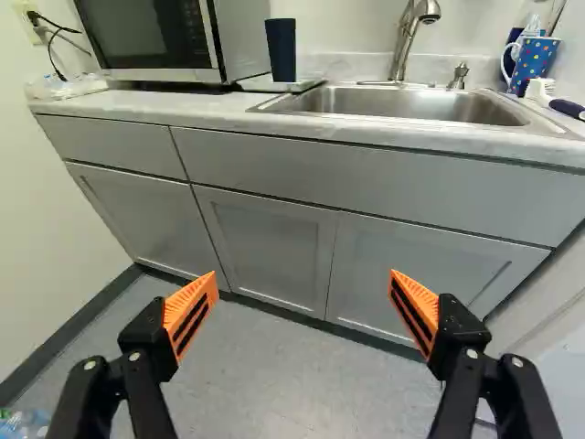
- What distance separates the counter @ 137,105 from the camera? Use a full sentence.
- As far as I can tell, the counter @ 137,105 is 582 mm from the camera.
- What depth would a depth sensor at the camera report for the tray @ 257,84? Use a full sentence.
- The tray @ 257,84 is at a depth of 679 mm.
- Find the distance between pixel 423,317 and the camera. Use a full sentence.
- The picture puts pixel 423,317 at a depth of 127 mm.
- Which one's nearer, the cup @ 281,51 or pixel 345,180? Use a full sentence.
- For the cup @ 281,51 versus pixel 345,180, closer to the camera is pixel 345,180.
